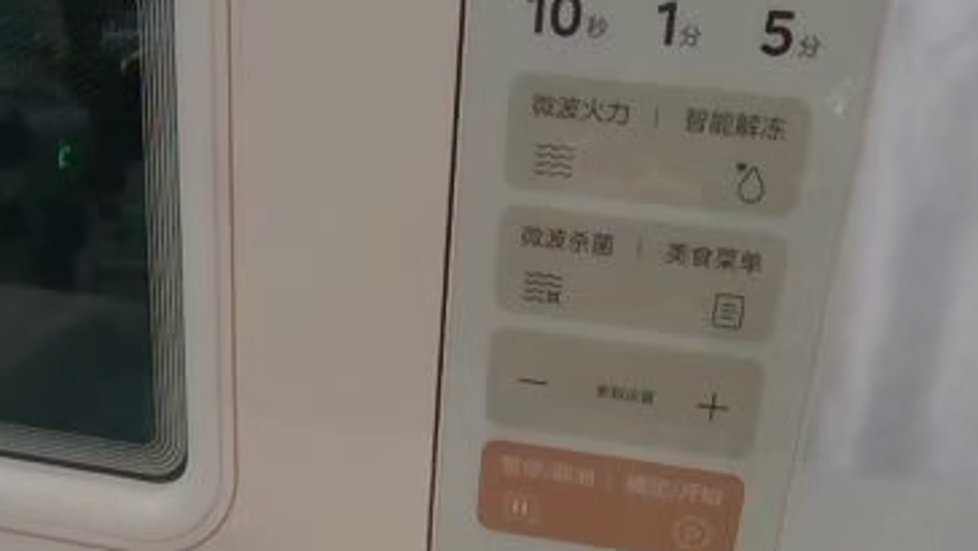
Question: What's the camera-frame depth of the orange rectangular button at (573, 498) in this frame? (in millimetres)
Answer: 241 mm

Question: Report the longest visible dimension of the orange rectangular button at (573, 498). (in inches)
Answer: 2.3 in

